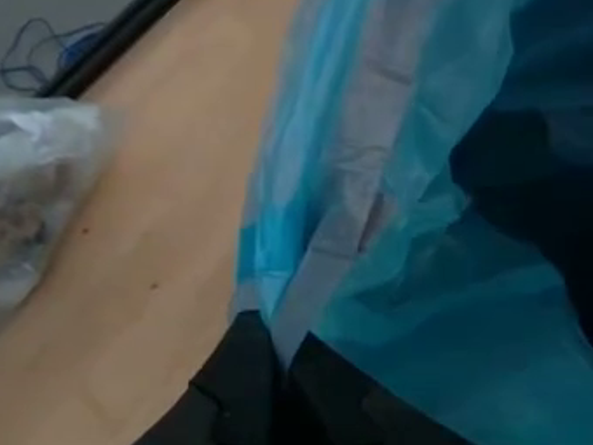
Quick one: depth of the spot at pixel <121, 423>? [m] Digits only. 0.381
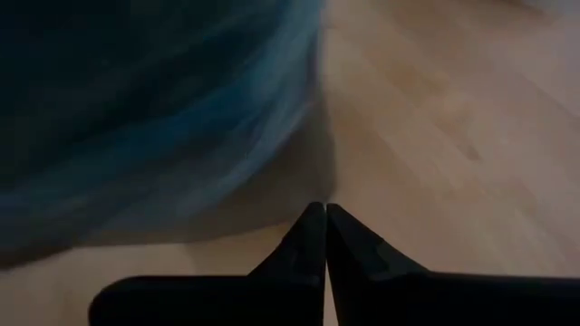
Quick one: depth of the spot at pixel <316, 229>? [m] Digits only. 0.079
